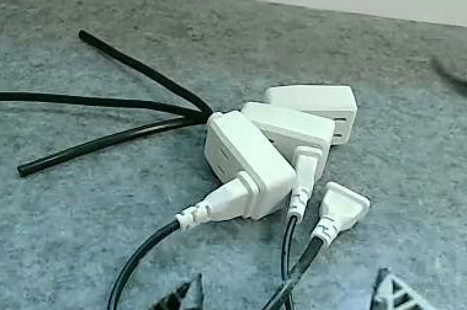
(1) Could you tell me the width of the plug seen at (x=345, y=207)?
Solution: Maybe 0.7 in.
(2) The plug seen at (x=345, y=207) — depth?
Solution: 10.3 in.
